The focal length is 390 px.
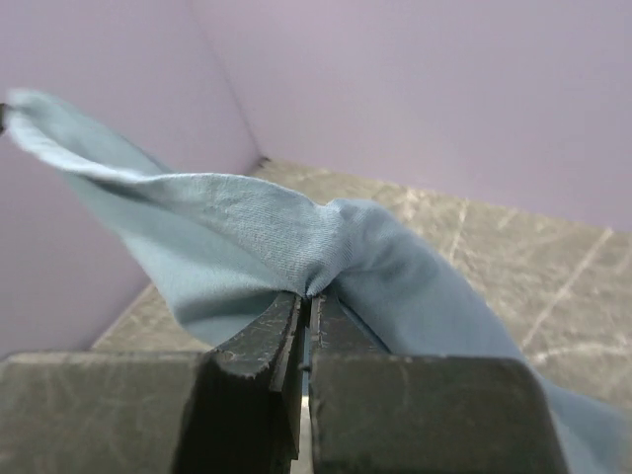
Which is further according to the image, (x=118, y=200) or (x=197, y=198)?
(x=118, y=200)

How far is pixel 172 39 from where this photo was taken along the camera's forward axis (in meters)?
0.799

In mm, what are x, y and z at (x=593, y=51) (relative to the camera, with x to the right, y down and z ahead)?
(335, -228, 476)

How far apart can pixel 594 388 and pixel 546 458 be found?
2.000ft

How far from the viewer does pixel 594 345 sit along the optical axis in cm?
53.5

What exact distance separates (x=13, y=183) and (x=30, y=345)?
0.309 metres

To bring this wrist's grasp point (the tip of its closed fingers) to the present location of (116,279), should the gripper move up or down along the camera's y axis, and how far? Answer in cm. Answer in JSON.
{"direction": "down", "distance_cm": 7.8}

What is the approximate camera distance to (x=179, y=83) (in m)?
0.839

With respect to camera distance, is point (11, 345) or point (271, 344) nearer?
point (271, 344)

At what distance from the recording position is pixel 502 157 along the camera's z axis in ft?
2.171

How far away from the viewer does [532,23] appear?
19.25 inches

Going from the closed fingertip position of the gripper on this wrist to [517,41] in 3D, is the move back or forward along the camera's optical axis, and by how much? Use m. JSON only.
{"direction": "forward", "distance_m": 0.365}

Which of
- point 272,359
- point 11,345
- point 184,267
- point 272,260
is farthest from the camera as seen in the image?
point 11,345

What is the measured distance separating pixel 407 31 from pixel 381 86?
0.376 feet

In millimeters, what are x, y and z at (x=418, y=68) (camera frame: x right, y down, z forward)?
(152, -270, 625)

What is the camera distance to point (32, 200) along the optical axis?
0.668 meters

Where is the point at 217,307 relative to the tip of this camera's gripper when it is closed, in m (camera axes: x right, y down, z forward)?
(-0.037, 0.010, 0.005)

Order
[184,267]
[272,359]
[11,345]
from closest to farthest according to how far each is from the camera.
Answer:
[272,359] → [184,267] → [11,345]

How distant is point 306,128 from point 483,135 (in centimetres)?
39.9

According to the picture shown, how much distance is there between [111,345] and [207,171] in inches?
17.52

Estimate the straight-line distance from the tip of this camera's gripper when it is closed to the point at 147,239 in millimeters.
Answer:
76

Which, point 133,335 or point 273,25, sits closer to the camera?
point 273,25

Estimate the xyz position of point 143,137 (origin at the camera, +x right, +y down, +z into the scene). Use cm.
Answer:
(-37.6, -20.3, 80.4)

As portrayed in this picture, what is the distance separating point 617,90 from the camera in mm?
492

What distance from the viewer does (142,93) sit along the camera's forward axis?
778 millimetres

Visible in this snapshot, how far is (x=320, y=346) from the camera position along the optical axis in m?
0.079

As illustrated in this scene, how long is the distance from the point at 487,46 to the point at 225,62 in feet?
1.897
